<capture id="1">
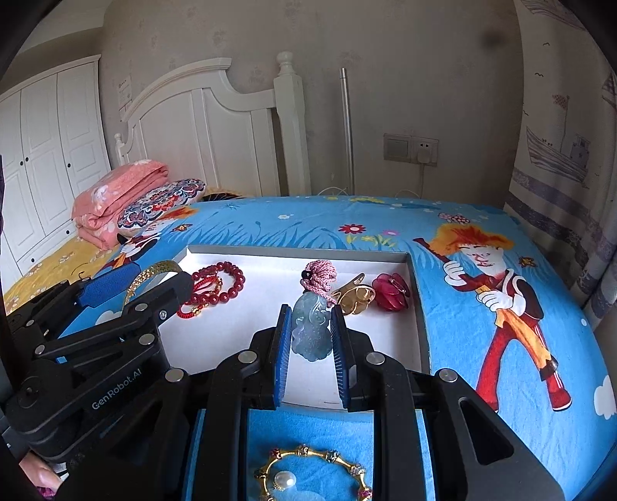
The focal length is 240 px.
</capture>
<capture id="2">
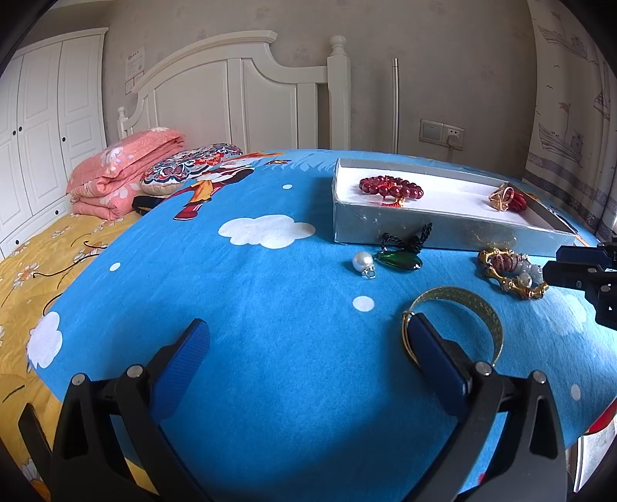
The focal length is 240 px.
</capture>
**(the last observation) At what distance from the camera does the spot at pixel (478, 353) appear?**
9.6 cm

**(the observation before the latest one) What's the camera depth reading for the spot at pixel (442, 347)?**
17.8 cm

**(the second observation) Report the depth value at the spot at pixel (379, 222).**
17.0 cm

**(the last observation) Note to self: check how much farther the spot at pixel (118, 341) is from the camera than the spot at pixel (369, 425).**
3.0 cm

